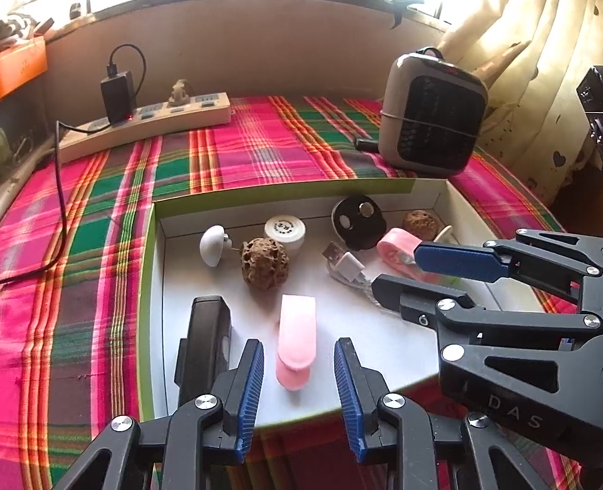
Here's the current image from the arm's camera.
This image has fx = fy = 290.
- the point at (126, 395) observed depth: 12 centimeters
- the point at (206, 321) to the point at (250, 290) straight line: 5 centimeters
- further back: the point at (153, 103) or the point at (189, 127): the point at (153, 103)
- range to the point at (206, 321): 13 centimeters
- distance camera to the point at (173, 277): 17 centimeters
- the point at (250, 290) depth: 17 centimeters
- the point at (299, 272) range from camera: 19 centimeters
